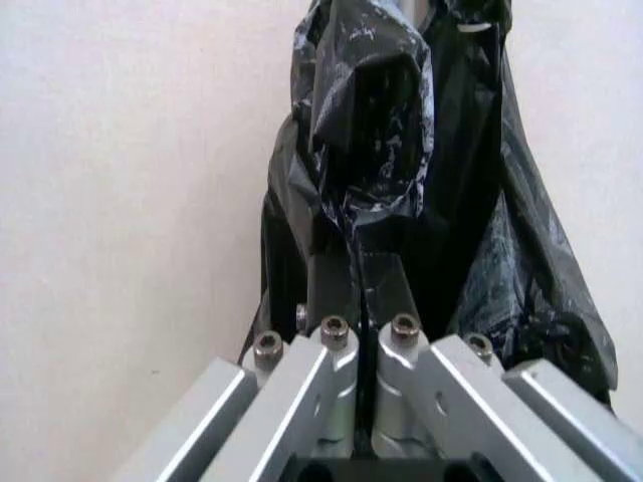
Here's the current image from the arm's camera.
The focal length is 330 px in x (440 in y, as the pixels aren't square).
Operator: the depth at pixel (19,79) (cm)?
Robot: Roughly 21.5 cm
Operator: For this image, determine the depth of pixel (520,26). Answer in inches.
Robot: Roughly 10.4 in
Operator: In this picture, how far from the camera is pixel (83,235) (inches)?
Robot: Roughly 9.9 in
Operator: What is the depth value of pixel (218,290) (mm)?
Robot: Roughly 293 mm
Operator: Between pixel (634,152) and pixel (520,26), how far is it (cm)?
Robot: Roughly 17.3 cm
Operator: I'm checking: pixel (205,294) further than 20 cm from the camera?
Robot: Yep
